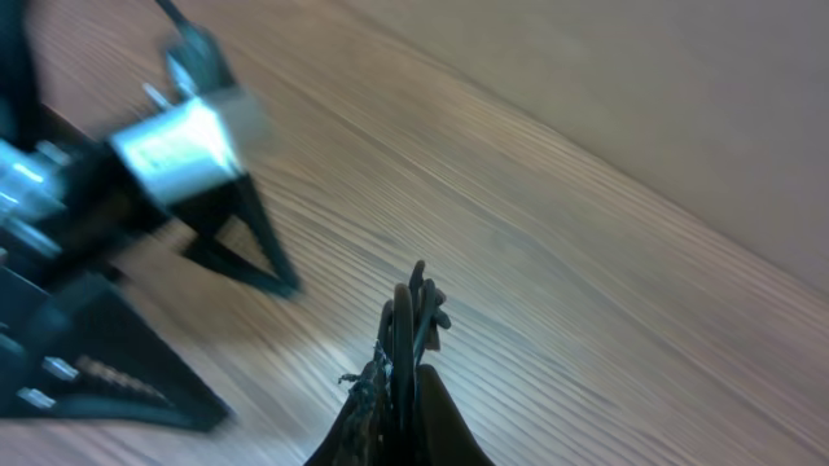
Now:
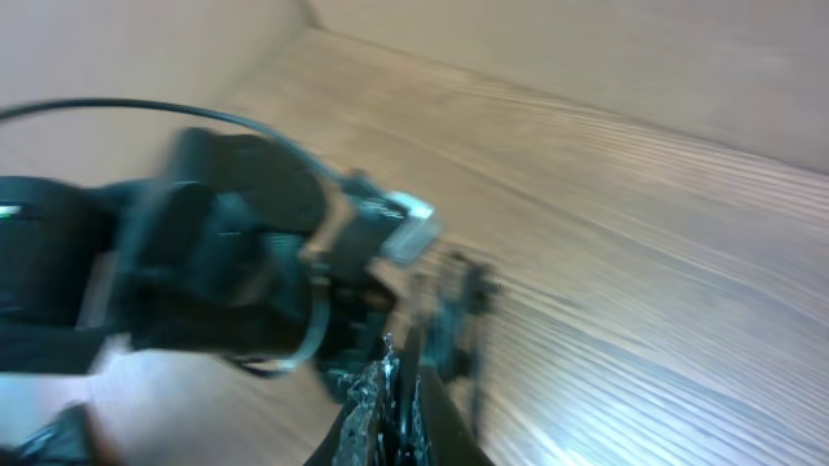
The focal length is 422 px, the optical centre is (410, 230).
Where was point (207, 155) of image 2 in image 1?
moved
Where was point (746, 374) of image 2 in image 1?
[515, 305]
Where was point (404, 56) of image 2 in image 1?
out of view
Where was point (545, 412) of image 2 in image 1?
[350, 338]
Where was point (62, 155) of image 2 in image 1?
out of view
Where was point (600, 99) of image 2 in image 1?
[440, 50]
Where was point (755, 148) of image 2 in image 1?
[552, 122]
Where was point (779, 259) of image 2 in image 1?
[552, 216]
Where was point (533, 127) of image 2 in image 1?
[375, 64]
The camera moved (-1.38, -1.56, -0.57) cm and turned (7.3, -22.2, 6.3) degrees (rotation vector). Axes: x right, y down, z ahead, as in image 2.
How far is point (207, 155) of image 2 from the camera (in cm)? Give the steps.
In image 1: it moved, so can't triangulate
Depth by eye ~ 16.9 cm
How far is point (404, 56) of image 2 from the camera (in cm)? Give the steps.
In image 1: out of view, so can't triangulate
Depth by eye ~ 79.3 cm
